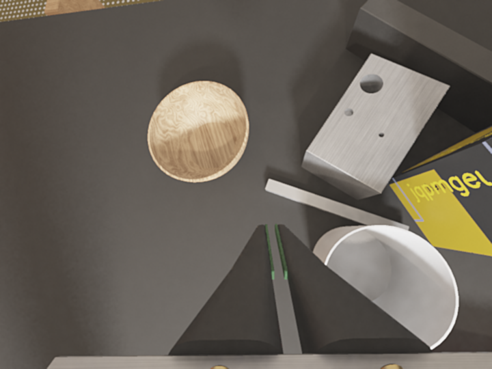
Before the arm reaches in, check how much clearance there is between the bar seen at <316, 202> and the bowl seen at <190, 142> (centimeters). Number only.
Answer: 4
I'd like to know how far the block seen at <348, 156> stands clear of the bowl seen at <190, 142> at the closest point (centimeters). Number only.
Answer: 6
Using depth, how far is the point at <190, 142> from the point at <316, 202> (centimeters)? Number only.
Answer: 18
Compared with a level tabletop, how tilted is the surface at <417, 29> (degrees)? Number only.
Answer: 0
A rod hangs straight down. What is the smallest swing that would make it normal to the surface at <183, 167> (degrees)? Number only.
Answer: 57
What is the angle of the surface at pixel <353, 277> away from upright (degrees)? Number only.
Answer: 90
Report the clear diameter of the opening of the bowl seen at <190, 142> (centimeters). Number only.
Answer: 11
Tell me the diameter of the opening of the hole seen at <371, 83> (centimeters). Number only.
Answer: 2
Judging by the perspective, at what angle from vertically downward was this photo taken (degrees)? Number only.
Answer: 14
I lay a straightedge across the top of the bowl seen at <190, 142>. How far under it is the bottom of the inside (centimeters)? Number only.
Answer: 5
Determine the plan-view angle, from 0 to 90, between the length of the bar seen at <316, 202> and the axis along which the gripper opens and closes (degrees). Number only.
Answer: 22
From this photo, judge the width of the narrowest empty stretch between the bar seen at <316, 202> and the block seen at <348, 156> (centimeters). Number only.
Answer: 1
